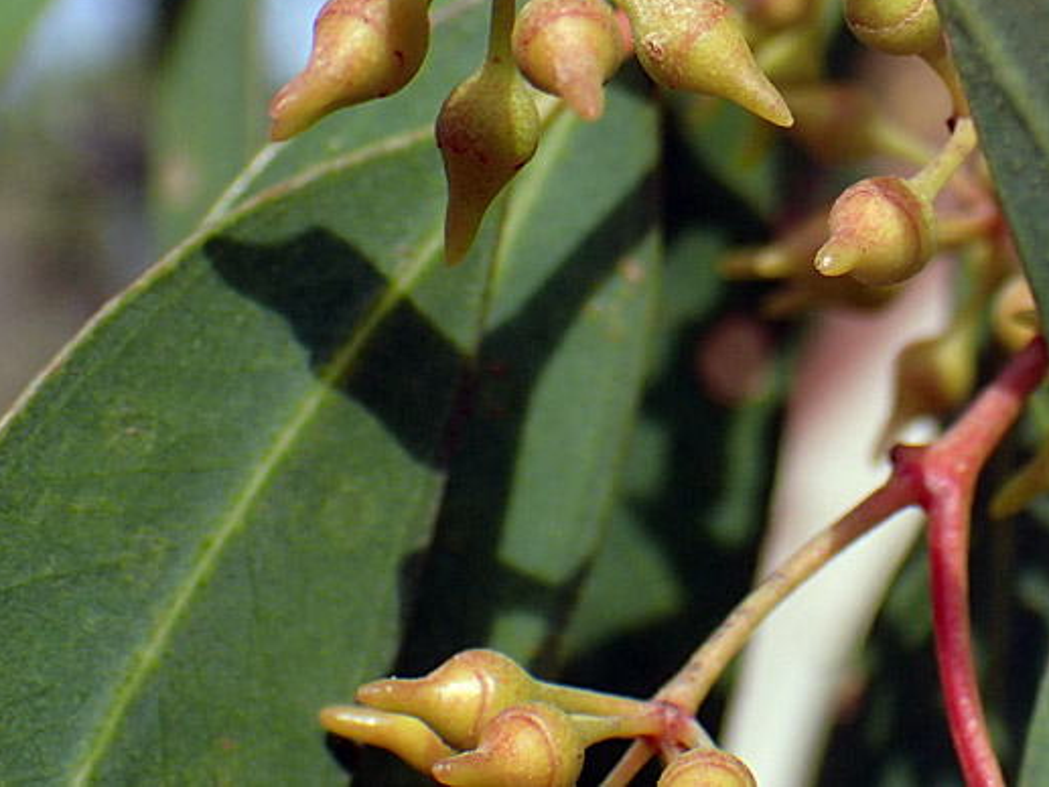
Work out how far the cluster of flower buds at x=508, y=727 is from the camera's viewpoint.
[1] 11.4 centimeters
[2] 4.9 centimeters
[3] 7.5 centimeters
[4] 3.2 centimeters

1

